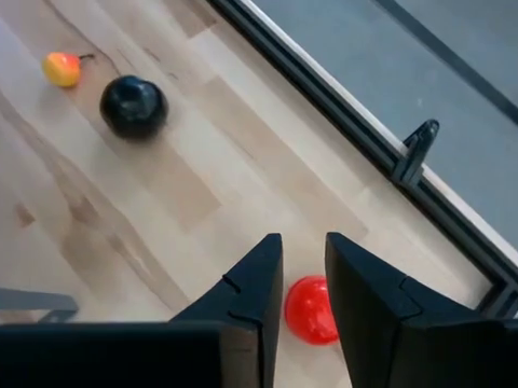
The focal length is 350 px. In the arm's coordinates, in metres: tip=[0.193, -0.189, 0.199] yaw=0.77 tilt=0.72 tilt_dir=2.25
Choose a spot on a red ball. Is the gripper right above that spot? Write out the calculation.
Red ball: pixel (309, 317)
Spot straight below the gripper: (271, 297)
Gap right in the picture ≈ 0.027 m
Gap up in the picture ≈ -0.017 m
Picture right, in the arm's axes = (cos(yaw), sin(yaw)) = (cos(0.77), sin(0.77)) = (0.718, 0.696)
Picture up, in the arm's axes = (-sin(yaw), cos(yaw)) = (-0.696, 0.718)
Move = gap right × picture right + gap up × picture up = 0.027 × (0.718, 0.696) + (-0.017) × (-0.696, 0.718) = (0.031, 0.007) m
Target = tip + move = (0.193, -0.189) + (0.031, 0.007) = (0.224, -0.182) m
Length of the move = √(0.031² + 0.007²) = 0.032 m
Lined up (within 0.02 m)? 0.032 ≥ 0.02, so no
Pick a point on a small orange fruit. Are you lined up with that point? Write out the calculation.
Small orange fruit: pixel (59, 64)
Spot straight below the gripper: (271, 297)
Gap right in the picture ≈ -0.203 m
Gap up in the picture ≈ 0.205 m
Picture right, in the arm's axes = (cos(yaw), sin(yaw)) = (cos(0.77), sin(0.77)) = (0.718, 0.696)
Picture up, in the arm's axes = (-sin(yaw), cos(yaw)) = (-0.696, 0.718)
Move = gap right × picture right + gap up × picture up = -0.203 × (0.718, 0.696) + 0.205 × (-0.696, 0.718) = (-0.288, 0.006) m
Target = tip + move = (0.193, -0.189) + (-0.288, 0.006) = (-0.095, -0.183) m
Length of the move = √((-0.288)² + 0.006²) = 0.288 m
Lined up (within 0.02 m)? 0.288 ≥ 0.02, so no
